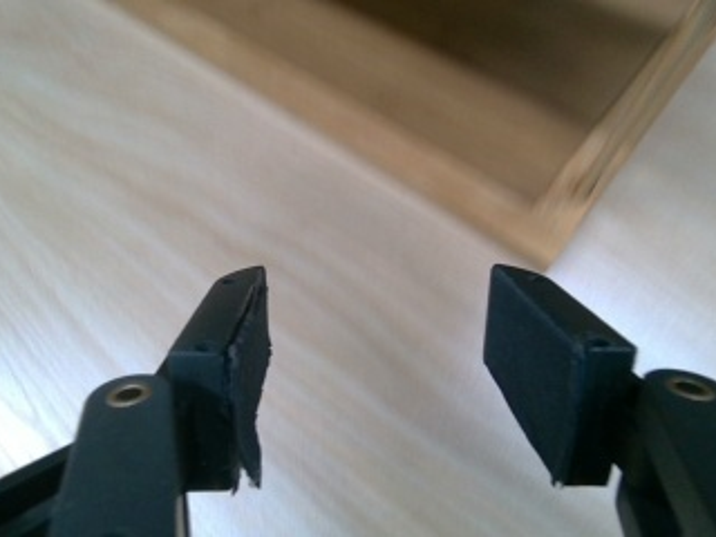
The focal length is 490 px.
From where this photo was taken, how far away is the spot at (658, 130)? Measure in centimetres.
24.6
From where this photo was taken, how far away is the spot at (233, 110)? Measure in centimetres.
26.3
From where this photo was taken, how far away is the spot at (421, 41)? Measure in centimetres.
27.3
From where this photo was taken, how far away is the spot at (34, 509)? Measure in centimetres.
6.2
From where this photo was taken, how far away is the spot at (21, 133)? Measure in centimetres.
26.1
